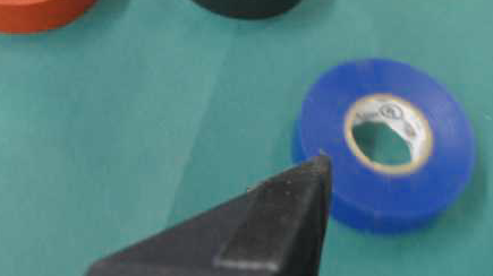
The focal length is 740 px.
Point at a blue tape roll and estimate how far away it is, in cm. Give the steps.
Location: (383, 199)
Opposite edges: (335, 68), (434, 216)
Apparent size = √((434 − 335)² + (216 − 68)²) = 178 px
Actual size ≈ 7.6 cm
Depth = focal length × actual size ÷ apparent size = 740 × 7.6 ÷ 178 = 31.6 cm
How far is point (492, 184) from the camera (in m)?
0.324
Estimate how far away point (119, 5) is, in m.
0.332
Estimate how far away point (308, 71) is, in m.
0.335
